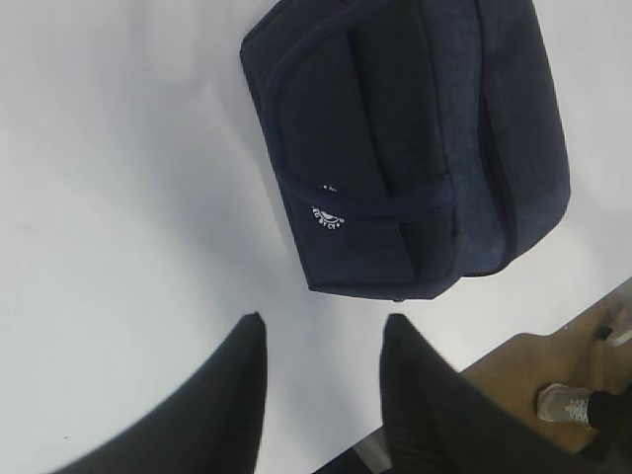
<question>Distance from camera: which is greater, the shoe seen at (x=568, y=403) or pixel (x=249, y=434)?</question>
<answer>The shoe seen at (x=568, y=403).</answer>
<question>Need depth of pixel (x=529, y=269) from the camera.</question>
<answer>Roughly 56.8 cm.</answer>
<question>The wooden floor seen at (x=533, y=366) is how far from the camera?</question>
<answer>Looks like 169.8 cm.</answer>
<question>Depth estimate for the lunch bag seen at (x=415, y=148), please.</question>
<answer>Maybe 29.2 cm.</answer>
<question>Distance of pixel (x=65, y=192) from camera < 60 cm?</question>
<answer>yep</answer>
